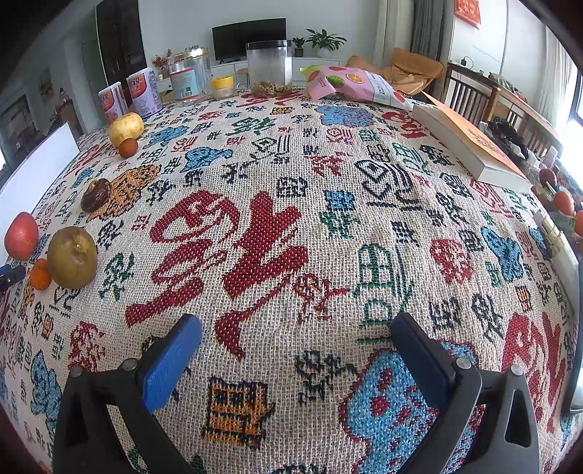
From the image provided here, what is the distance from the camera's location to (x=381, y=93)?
300mm

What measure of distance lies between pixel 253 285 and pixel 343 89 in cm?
35.4

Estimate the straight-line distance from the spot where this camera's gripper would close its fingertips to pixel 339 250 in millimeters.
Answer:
46

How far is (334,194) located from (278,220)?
5.0cm

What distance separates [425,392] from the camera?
0.062m

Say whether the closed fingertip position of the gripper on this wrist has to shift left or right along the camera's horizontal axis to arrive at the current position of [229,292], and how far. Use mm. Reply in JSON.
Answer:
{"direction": "left", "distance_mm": 38}

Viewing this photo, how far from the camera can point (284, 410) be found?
0.084 meters

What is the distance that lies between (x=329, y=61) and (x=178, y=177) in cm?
266.6

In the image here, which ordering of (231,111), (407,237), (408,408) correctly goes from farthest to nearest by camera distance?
(231,111), (407,237), (408,408)

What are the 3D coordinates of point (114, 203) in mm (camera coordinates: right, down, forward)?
(-187, -49, 174)

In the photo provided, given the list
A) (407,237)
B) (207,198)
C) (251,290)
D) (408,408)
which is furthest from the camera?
(207,198)

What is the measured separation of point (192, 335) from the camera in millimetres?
94

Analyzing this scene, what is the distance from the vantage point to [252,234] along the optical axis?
14.5cm

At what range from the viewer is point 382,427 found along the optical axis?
7.5 centimetres

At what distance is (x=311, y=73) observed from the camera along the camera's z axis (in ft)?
1.042

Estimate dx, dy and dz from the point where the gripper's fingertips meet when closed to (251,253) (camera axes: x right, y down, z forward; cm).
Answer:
(-2.7, -3.5, 0.8)

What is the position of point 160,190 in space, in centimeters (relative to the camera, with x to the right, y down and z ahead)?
(-12.5, -5.7, 17.7)

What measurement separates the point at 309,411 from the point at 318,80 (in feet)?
1.359

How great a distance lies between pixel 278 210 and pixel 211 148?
0.138 metres

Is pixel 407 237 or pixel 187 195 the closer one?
pixel 407 237

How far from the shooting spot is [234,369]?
9.6 cm

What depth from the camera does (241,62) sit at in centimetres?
184.0

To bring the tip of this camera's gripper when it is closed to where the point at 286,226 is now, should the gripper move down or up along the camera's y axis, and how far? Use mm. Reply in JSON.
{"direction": "up", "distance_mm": 53}

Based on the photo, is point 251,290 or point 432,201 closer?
point 251,290

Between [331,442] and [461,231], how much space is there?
17.4 centimetres

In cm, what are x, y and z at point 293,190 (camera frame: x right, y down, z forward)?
(-0.1, -4.6, 16.9)

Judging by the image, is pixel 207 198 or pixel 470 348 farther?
pixel 207 198
